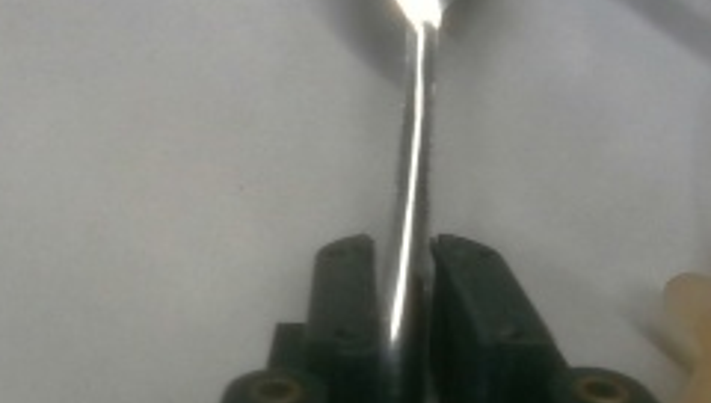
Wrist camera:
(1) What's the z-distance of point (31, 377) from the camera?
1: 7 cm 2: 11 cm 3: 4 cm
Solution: 2
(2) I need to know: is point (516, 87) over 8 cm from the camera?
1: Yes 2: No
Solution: 1
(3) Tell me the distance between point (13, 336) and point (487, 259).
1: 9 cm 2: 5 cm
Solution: 1
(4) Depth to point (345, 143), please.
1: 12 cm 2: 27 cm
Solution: 1
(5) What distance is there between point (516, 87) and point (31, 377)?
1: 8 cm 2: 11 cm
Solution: 2
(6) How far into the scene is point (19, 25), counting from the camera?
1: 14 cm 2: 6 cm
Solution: 1
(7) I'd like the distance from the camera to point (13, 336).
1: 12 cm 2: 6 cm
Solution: 1
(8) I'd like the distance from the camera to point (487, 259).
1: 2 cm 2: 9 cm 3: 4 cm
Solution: 2
